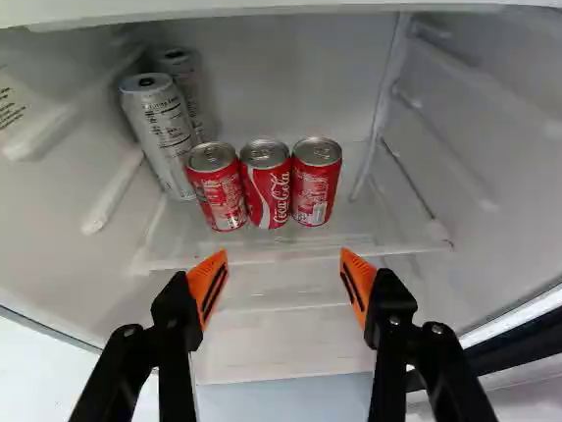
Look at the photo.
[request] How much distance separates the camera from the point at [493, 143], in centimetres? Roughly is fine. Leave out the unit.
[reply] 22
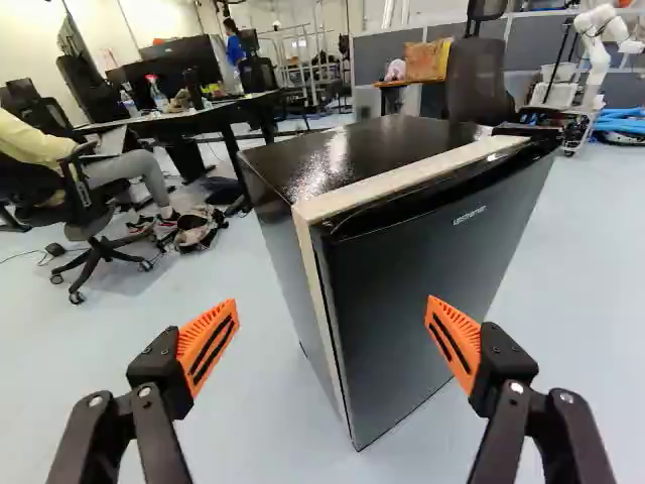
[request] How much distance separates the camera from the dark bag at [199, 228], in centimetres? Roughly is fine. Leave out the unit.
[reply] 170
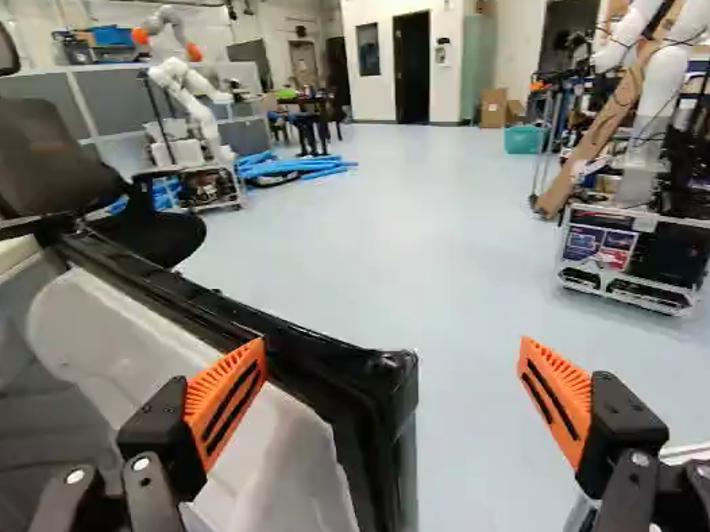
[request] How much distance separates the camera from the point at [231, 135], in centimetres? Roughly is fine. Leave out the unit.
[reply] 392
